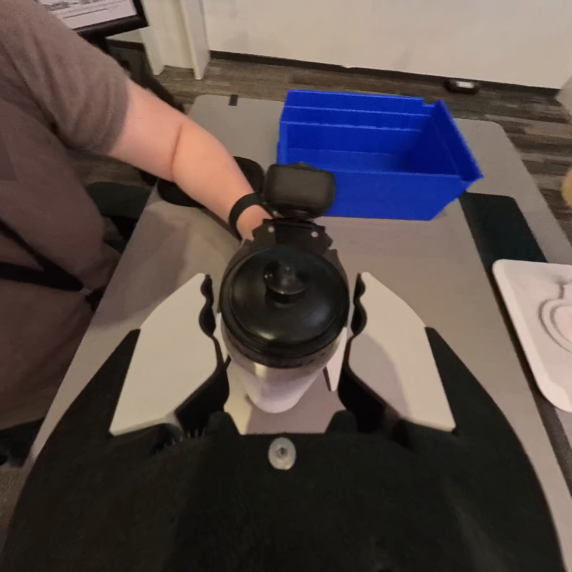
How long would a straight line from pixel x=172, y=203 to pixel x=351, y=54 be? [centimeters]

273.7 centimetres

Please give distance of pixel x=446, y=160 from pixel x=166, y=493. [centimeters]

53.1 centimetres

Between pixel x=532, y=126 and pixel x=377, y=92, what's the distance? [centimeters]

134.5 centimetres

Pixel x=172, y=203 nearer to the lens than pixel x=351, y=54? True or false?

True

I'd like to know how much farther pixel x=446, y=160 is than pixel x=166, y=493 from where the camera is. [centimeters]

36.4 centimetres

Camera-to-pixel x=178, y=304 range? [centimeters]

10.1 centimetres

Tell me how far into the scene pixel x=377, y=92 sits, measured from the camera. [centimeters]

215.5 centimetres

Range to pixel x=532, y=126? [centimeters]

204.9 centimetres

